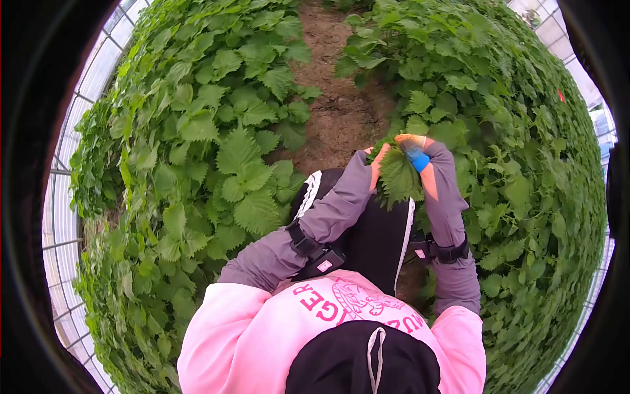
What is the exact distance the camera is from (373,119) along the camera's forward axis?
2.697ft

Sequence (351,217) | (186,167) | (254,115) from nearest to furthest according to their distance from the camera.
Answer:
(351,217) → (186,167) → (254,115)

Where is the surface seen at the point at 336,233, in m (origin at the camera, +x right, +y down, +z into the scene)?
(0.031, 0.058, 0.289)

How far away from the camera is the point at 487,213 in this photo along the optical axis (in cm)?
33.9

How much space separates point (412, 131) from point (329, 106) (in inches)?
18.54

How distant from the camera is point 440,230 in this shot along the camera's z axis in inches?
10.34

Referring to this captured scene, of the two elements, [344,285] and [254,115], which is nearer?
[344,285]

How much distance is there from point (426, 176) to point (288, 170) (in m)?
0.386

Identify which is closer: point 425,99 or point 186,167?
point 186,167

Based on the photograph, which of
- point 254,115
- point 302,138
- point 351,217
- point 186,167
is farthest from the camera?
point 302,138

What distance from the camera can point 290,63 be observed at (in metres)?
0.827

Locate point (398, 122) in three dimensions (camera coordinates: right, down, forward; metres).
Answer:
(0.310, -0.262, 0.672)

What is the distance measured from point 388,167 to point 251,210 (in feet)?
0.912

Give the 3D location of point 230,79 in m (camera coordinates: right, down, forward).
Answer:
(-0.285, -0.384, 0.564)

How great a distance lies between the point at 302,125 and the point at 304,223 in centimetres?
43.1

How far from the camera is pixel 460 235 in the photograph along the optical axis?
0.815ft

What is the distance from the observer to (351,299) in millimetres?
248

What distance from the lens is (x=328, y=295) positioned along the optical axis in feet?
0.786

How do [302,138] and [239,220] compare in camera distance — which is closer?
[239,220]

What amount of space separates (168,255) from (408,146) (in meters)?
0.506

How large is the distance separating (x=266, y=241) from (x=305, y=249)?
2.56 inches

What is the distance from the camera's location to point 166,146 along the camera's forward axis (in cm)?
45.5

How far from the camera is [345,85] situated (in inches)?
33.78
